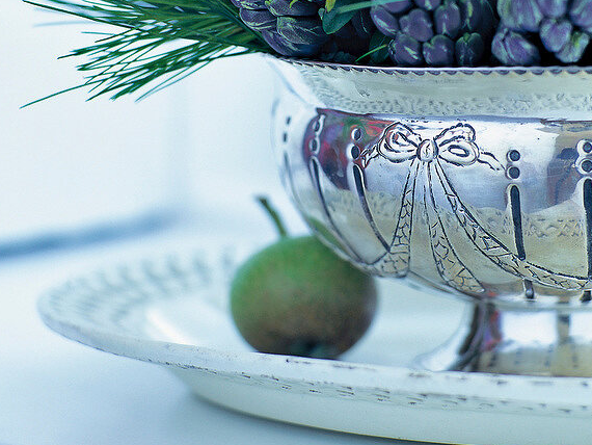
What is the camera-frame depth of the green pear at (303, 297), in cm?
97.3
